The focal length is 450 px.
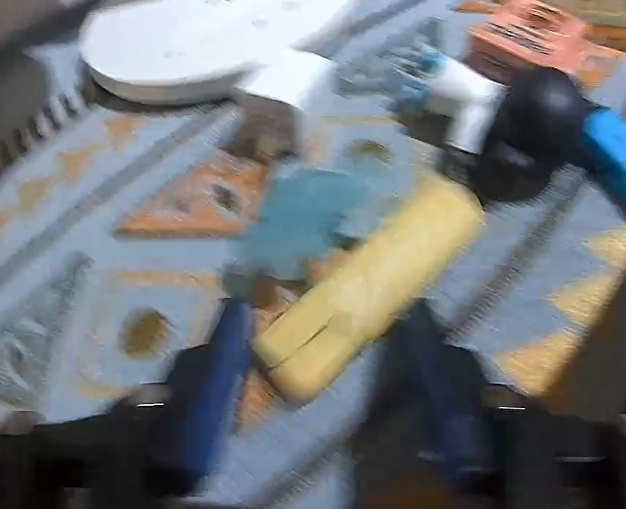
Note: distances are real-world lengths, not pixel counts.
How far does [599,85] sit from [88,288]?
0.759 feet

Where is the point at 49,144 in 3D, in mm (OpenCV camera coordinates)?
(-127, -49, 187)

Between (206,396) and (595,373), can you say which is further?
(595,373)

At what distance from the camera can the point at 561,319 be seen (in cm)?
12.3

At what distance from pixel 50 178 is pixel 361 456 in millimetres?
167

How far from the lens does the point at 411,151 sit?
0.16m

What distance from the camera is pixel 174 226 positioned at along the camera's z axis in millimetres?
156

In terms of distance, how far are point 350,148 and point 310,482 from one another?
4.53 inches

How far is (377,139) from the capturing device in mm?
166

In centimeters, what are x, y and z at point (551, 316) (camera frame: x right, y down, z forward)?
(7.2, 2.1, 12.4)

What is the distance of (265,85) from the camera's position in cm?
14.8

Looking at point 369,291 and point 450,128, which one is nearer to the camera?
point 369,291

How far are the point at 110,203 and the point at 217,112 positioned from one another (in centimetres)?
5.9

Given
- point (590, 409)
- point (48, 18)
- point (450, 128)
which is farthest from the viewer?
point (48, 18)

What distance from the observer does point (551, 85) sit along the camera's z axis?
12.7cm

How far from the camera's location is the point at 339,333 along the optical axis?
114 millimetres

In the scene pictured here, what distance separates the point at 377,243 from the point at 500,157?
53 millimetres

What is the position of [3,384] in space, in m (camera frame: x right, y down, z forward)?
(-0.110, 0.050, 0.130)

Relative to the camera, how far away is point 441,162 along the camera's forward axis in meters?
0.16

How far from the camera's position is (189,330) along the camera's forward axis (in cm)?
13.6

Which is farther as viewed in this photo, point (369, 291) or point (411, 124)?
point (411, 124)

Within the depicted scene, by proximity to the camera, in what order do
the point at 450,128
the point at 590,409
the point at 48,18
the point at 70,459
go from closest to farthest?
the point at 70,459
the point at 590,409
the point at 450,128
the point at 48,18

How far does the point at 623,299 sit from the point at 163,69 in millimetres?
200
